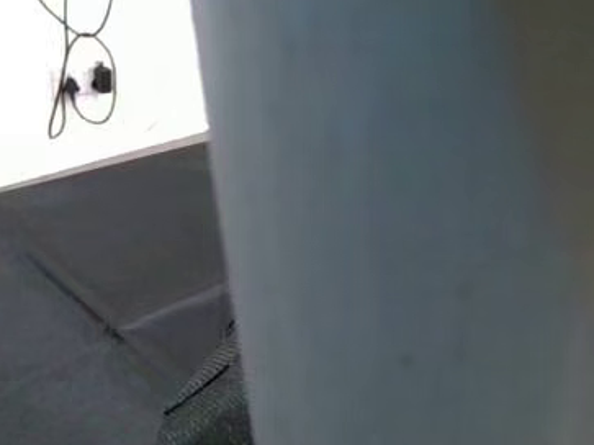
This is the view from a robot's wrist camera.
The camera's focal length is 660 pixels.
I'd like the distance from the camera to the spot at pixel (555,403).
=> I'd estimate 51 millimeters.
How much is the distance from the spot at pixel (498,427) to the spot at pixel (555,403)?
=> Around 5 millimeters.
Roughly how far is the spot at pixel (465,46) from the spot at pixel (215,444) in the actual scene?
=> roughly 48 millimeters
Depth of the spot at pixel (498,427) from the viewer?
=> Roughly 53 millimeters.
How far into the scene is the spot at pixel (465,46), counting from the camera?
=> Close to 42 millimeters.
